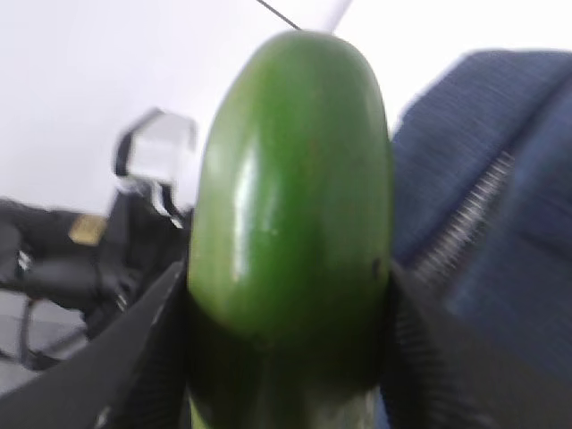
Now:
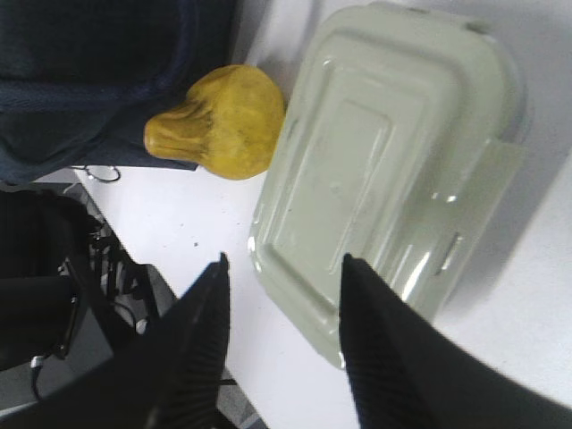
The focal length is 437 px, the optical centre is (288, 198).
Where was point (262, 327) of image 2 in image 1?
out of view
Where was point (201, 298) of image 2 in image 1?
on the gripper
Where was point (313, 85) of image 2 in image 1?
out of view
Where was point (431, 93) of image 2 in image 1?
out of view
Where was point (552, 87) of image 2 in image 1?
out of view
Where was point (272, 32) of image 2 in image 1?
out of view
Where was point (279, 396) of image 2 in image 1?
out of view
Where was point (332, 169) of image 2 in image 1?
out of view
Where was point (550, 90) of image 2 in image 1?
out of view
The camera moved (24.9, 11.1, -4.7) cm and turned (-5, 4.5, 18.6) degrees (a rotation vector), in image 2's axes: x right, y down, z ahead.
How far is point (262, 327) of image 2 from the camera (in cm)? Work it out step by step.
Match in image 1: out of view, so can't triangulate
Depth by eye: about 32.8 cm
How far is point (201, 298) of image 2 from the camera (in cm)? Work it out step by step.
Match in image 1: it moves with the camera, so can't triangulate
Depth by eye: about 9.4 cm
